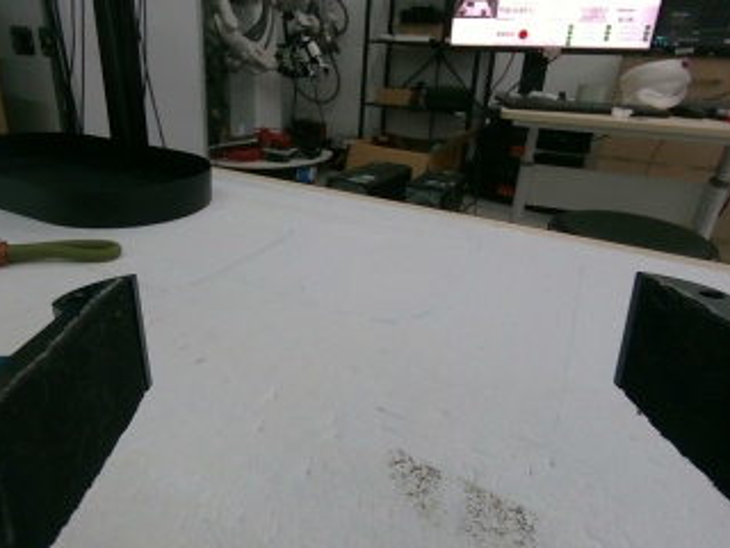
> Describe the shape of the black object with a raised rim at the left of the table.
It is a shallow shape with rounded ends and a low upright rim.
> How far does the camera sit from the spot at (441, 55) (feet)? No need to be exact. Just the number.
10
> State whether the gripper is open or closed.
It is open.
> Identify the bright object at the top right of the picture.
It is a lit display screen.
